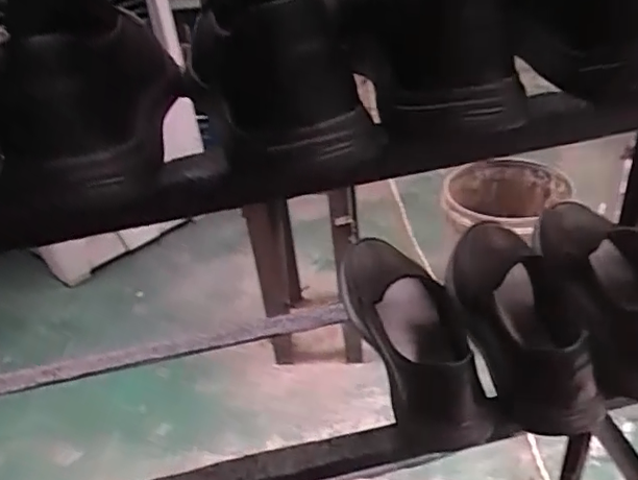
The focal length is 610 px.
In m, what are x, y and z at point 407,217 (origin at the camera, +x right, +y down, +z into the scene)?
(0.316, -0.081, 2.208)

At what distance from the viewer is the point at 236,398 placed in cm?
152.5

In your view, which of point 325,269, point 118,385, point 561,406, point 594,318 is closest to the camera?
point 561,406

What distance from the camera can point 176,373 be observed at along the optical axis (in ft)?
5.17

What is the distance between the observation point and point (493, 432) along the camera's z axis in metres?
0.53

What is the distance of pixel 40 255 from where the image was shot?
1971 mm

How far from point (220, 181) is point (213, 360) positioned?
1.27 meters

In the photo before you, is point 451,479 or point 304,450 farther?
point 451,479

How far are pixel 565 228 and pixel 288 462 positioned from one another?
0.39 meters

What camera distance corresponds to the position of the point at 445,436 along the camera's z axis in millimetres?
520

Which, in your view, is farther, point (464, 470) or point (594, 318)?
point (464, 470)

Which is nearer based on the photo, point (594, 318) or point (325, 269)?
point (594, 318)

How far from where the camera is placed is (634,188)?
65.2 centimetres

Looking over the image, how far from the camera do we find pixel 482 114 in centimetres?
33.6

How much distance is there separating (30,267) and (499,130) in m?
1.91

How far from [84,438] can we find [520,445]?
998mm

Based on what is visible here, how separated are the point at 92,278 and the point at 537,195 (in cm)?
135.3

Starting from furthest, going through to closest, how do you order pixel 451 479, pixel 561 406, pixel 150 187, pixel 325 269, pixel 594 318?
pixel 325 269
pixel 451 479
pixel 594 318
pixel 561 406
pixel 150 187

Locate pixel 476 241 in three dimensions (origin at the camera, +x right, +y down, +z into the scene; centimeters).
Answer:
(17.7, 0.2, 68.9)

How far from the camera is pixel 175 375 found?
5.168ft

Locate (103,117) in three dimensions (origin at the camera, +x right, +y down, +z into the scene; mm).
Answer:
(-112, -64, 320)

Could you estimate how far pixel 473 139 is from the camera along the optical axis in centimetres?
35.7

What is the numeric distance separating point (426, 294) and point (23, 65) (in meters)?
0.48
